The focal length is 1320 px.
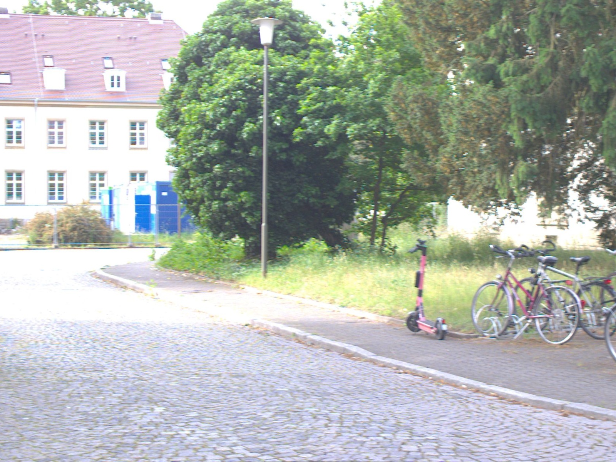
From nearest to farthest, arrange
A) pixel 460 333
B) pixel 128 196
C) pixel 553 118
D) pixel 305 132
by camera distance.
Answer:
pixel 460 333 → pixel 553 118 → pixel 305 132 → pixel 128 196

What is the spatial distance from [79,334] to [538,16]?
10128 mm

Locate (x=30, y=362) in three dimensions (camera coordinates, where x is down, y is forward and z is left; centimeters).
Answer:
(137, 1391, 292)

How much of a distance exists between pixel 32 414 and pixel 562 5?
45.4 ft

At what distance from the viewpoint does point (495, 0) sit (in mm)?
23104

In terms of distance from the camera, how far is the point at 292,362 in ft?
45.7

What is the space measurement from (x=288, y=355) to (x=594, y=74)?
8.11 m

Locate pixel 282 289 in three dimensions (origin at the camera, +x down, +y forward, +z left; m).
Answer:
(1.11, 25.29, 0.49)

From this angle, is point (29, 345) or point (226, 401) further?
point (29, 345)

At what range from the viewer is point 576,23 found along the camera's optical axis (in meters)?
21.2

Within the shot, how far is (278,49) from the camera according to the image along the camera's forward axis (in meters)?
27.1

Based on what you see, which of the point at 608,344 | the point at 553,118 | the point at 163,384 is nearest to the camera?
the point at 163,384

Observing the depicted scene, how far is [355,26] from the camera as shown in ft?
98.1

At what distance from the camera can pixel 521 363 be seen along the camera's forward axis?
13.8m

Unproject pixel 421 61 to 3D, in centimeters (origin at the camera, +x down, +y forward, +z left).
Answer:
(-398, 3106, -268)

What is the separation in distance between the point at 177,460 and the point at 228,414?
6.07 ft

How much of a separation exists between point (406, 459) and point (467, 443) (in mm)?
855

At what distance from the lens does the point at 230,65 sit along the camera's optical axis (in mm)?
31369

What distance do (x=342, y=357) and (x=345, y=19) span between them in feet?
57.7

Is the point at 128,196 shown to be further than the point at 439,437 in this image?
Yes

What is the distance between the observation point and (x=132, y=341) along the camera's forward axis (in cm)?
1603

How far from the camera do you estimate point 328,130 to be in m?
28.9

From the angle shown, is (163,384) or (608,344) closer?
(163,384)
